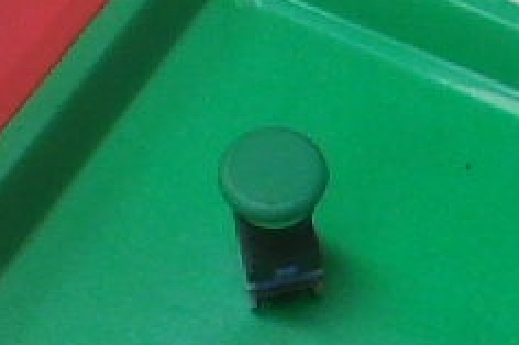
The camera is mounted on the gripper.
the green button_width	3.6 cm
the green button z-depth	37.0 cm
